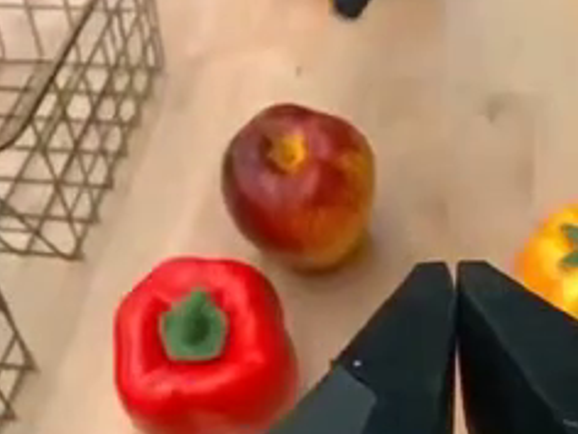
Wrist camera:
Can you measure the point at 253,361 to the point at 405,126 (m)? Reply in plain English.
roughly 0.209 meters
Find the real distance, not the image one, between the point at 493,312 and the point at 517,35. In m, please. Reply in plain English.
Best guess: 0.468 meters.
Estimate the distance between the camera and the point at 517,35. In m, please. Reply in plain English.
Around 0.516 meters.
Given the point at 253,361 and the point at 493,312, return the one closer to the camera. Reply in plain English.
Should be the point at 493,312.
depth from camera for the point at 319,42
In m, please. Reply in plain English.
Maybe 0.537 meters.
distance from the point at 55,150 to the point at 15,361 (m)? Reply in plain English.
Straight line: 0.142 meters.
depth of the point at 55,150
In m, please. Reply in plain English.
That's 0.506 meters.
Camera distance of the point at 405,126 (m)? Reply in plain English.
It's about 0.480 meters away.
